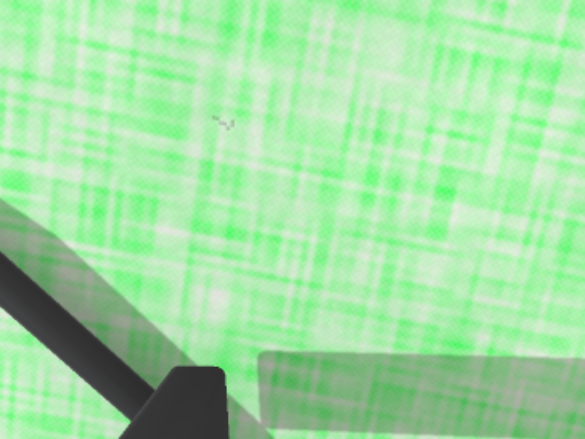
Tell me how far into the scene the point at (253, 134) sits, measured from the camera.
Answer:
Approximately 3.7 in
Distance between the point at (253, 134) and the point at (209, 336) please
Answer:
Approximately 1.0 in
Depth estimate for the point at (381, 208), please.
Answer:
Approximately 3.7 in
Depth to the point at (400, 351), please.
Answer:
Approximately 3.9 in
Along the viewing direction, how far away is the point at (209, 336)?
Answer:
Approximately 4.0 in
